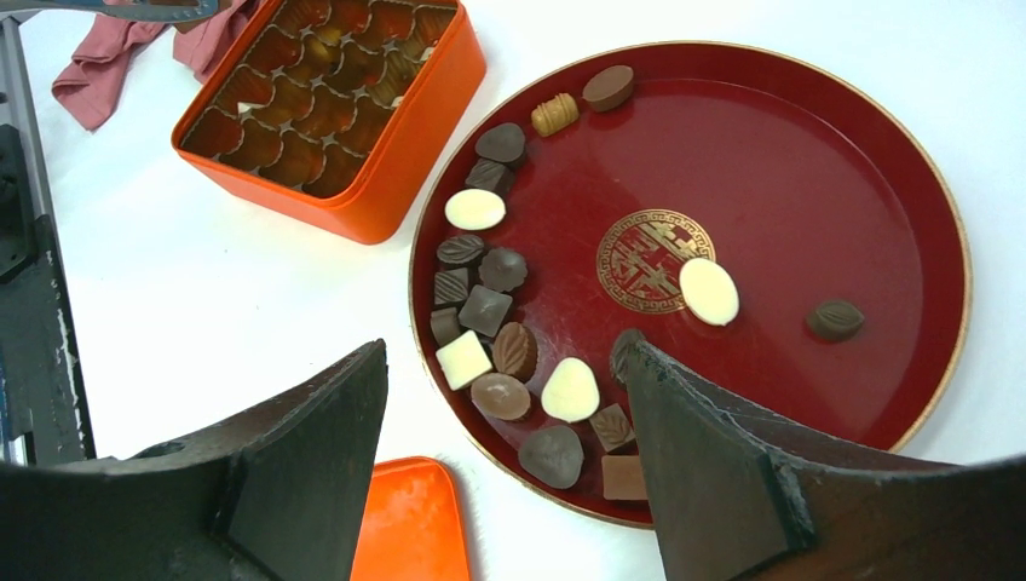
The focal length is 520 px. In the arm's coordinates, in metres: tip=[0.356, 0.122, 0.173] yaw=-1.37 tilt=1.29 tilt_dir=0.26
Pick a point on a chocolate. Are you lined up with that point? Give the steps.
Chocolate: pixel (549, 454)
Where the gripper would land if lowered straight down: (566, 425)
Offset right in the picture: about -0.009 m
Offset up in the picture: about -0.014 m
Picture right, in the arm's axes = (cos(yaw), sin(yaw)) = (cos(-1.37), sin(-1.37)) = (0.199, -0.980)
Picture up, in the arm's axes = (-sin(yaw), cos(yaw)) = (0.980, 0.199)
Move = offset right * picture right + offset up * picture up = -0.009 * (0.199, -0.980) + (-0.014) * (0.980, 0.199) = (-0.016, 0.006) m
Goal = tip + move = (0.356, 0.122) + (-0.016, 0.006) = (0.340, 0.128) m
Length of the move = sqrt((-0.016)^2 + 0.006^2) = 0.017 m
Lined up (within 0.02 m)? 0.017 < 0.02, so yes
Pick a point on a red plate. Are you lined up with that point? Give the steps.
Red plate: pixel (749, 164)
Where the gripper would land if lowered straight down: (566, 425)
Offset right in the picture: about 0.121 m
Offset up in the picture: about 0.159 m
Picture right, in the arm's axes = (cos(yaw), sin(yaw)) = (cos(-1.37), sin(-1.37)) = (0.199, -0.980)
Picture up, in the arm's axes = (-sin(yaw), cos(yaw)) = (0.980, 0.199)
Move = offset right * picture right + offset up * picture up = 0.121 * (0.199, -0.980) + 0.159 * (0.980, 0.199) = (0.180, -0.087) m
Goal = tip + move = (0.356, 0.122) + (0.180, -0.087) = (0.536, 0.035) m
Length of the move = sqrt(0.180^2 + (-0.087)^2) = 0.200 m
Lined up (within 0.02 m)? 0.200 >= 0.02, so no
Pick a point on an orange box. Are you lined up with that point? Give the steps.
Orange box: pixel (297, 130)
Where the gripper would land if lowered straight down: (566, 425)
Offset right in the picture: about -0.188 m
Offset up in the picture: about 0.219 m
Picture right, in the arm's axes = (cos(yaw), sin(yaw)) = (cos(-1.37), sin(-1.37)) = (0.199, -0.980)
Picture up, in the arm's axes = (-sin(yaw), cos(yaw)) = (0.980, 0.199)
Move = offset right * picture right + offset up * picture up = -0.188 * (0.199, -0.980) + 0.219 * (0.980, 0.199) = (0.177, 0.228) m
Goal = tip + move = (0.356, 0.122) + (0.177, 0.228) = (0.533, 0.350) m
Length of the move = sqrt(0.177^2 + 0.228^2) = 0.289 m
Lined up (within 0.02 m)? 0.289 >= 0.02, so no
